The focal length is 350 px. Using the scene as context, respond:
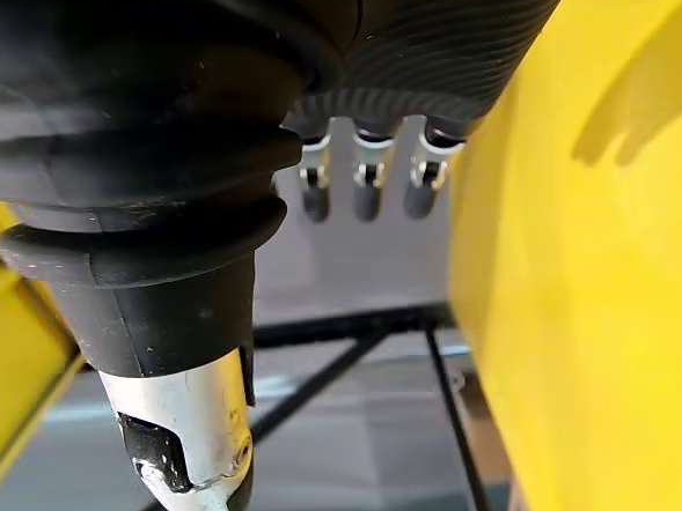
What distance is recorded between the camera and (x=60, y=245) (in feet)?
0.17

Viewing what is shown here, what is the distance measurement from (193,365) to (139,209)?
0.116 feet

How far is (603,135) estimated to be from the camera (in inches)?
8.15

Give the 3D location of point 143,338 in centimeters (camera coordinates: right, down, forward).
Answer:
(-3.8, 1.6, 6.4)

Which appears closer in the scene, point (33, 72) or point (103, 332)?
point (33, 72)

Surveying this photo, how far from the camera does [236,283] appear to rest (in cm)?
6.9

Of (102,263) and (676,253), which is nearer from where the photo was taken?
(102,263)

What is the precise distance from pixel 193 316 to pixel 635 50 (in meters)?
0.24

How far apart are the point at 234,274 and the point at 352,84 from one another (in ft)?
0.17

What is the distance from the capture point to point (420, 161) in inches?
6.22

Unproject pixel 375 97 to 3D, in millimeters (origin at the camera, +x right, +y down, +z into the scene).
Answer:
(9, -40, 90)

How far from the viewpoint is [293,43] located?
0.183 feet

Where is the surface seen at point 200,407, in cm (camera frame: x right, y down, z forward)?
(-3.2, 3.5, 7.7)

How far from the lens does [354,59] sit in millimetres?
77

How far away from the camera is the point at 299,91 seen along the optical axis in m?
0.07

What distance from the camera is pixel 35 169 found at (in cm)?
4.5

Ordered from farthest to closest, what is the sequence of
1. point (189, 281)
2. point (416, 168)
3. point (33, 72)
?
point (416, 168), point (189, 281), point (33, 72)

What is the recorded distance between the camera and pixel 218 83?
1.98 inches

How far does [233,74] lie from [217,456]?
0.287 ft

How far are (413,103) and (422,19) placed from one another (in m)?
0.02

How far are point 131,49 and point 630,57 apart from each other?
234mm

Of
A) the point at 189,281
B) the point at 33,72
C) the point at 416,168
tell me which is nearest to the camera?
the point at 33,72
